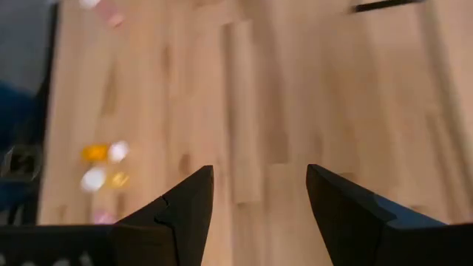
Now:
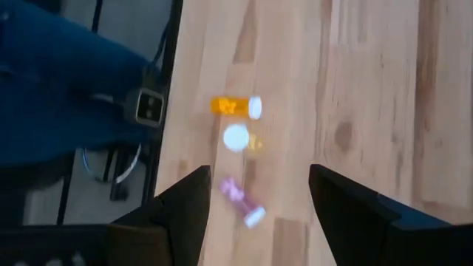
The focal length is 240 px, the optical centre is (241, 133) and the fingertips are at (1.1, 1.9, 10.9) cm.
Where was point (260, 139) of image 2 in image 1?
[127, 175]
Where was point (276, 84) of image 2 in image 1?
[135, 130]
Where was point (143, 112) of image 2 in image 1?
[15, 166]
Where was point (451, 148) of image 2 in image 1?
[249, 163]
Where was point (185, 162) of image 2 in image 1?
[65, 207]
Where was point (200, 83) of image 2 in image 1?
[73, 136]
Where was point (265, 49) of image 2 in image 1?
[125, 104]
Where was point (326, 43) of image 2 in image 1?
[168, 97]
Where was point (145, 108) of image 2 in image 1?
[18, 165]
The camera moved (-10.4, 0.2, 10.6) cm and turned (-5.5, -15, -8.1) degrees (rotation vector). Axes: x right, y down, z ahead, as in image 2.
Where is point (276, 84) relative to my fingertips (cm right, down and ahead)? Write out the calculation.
Same point in image 1: (135, 130)
Lens distortion: small
Corrected for the turn = (135, 130) rotated by (5.5, 15, 8.1) degrees = (206, 98)
Parallax in x = 206 − 276 = -70 px
Pixels from centre = 206 − 241 = -35 px
Depth = (focal length × move right − pixels from centre × move ahead) / parallax = (240 × (-10.4) − (-35) × 10.6) / (-70) = (-2496 − (-371)) / (-70) = -2125 / (-70) = 30.4 cm
Right of the camera = (x − centre x) × depth / focal length = (276 − 241) × 30.4 / 240 = 4.4 cm
Down from the camera = (y − centre y) × depth / focal length = (84 − 133) × 30.4 / 240 = -6.2 cm
From the fingertips = (right, down, depth) − fingertips = (4.4, -6.2, 30.4) − (1.1, 1.9, 10.9) = (3.3, -8.1, 19.5) cm
Between the fingers? no
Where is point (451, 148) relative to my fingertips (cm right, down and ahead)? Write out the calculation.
Same point in image 1: (249, 163)
Lens distortion: small
Corrected for the turn = (249, 163) rotated by (5.5, 15, 8.1) degrees = (311, 146)
Parallax in x = 311 − 451 = -140 px
Pixels from centre = 311 − 241 = 70 px
Depth = (focal length × move right − pixels from centre × move ahead) / parallax = (240 × (-10.4) − 70 × 10.6) / (-140) = (-2496 − 742) / (-140) = -3238 / (-140) = 23.1 cm
Right of the camera ≈ 20.6 cm
Down from the camera ≈ 1.5 cm
From the fingertips = (right, down, depth) − fingertips = (20.6, 1.5, 23.1) − (1.1, 1.9, 10.9) = (19.5, -0.4, 12.2) cm
Between the fingers? no
